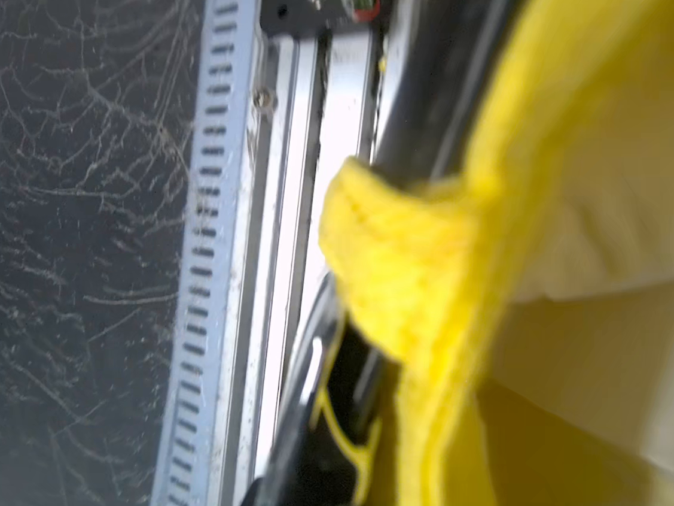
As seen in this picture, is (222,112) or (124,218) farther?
(124,218)

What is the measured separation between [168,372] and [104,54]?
0.213 metres

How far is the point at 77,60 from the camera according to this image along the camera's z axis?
303mm

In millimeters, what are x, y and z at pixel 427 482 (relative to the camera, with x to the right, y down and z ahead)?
(14, 33, 61)

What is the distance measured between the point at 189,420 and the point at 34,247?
199 mm

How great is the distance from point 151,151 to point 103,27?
0.102 meters

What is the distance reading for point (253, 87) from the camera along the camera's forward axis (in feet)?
0.738

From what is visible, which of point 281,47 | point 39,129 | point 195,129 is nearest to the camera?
point 281,47

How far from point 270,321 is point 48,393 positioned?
0.218 m

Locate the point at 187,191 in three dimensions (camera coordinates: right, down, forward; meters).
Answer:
(-0.091, -0.034, 0.246)

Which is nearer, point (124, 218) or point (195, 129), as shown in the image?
point (195, 129)

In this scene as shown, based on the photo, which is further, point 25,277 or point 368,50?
point 25,277

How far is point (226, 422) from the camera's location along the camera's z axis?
22.7cm

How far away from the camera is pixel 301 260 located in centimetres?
21.0

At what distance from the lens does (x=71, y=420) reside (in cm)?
29.0

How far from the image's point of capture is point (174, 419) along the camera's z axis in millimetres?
245

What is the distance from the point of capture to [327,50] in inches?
8.12

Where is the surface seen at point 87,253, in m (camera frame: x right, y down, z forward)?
(-0.182, 0.001, 0.290)

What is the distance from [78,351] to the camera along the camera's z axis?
29.0 cm

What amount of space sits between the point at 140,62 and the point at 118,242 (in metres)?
0.113

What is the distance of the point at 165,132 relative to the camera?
0.256 meters

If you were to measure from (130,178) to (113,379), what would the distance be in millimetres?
128

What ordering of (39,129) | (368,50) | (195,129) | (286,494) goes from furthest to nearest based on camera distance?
(39,129), (195,129), (368,50), (286,494)
